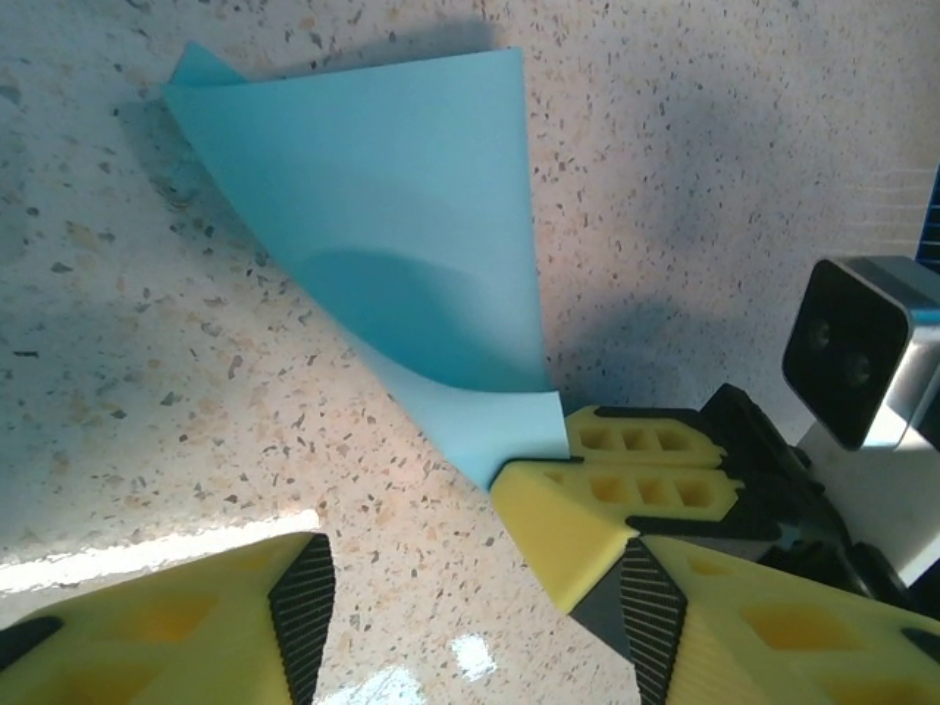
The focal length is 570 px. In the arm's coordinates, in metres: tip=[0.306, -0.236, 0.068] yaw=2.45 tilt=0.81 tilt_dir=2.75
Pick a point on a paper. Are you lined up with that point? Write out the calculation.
Paper: at (379, 179)
Spot straight below the gripper: (304, 454)
Gap right in the image ≈ 0.018 m
Gap up in the image ≈ 0.062 m
Image right, in the arm's axes = (cos(yaw), sin(yaw)) = (cos(2.45), sin(2.45)) = (-0.770, 0.638)
Image up, in the arm's axes = (-sin(yaw), cos(yaw)) = (-0.638, -0.770)
Move = gap right · image right + gap up · image up = 0.018 · (-0.770, 0.638) + 0.062 · (-0.638, -0.770) = (-0.053, -0.036) m
New position = tip + move = (0.306, -0.236) + (-0.053, -0.036) = (0.253, -0.272) m
Length of the move = √((-0.053)² + (-0.036)²) = 0.064 m
Lined up (within 0.02 m)? 0.064 ≥ 0.02, so no
